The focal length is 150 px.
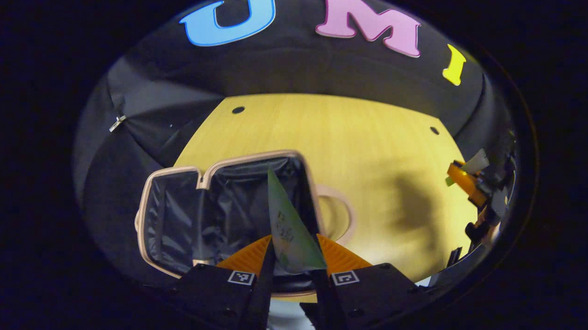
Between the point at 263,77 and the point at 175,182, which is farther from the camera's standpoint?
the point at 263,77

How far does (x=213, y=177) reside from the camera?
0.986 ft

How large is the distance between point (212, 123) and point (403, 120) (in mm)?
790

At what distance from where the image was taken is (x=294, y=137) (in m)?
0.437

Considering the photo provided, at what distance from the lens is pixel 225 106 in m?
0.589

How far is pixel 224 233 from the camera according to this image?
263 mm

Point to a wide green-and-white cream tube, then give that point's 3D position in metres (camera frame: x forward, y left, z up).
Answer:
(286, 226), at (0.106, 0.006, -0.054)

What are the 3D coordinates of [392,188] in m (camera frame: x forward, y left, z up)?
(0.323, -0.255, -0.067)

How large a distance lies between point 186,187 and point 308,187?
0.280 metres

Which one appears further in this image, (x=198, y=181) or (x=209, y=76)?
(x=209, y=76)

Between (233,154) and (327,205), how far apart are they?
31.0 centimetres

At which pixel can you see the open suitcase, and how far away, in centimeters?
[183, 216], 24.0 centimeters

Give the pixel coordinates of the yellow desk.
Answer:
[369, 137]

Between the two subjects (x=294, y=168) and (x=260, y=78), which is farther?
(x=260, y=78)

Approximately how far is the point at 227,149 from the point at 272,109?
0.241 m

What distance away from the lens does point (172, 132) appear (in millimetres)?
531

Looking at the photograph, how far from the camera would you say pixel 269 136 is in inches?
17.57

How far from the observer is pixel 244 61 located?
1.293 feet

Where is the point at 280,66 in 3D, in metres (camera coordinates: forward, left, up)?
(0.423, 0.047, 0.401)

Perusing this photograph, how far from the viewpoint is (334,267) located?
7.6 cm
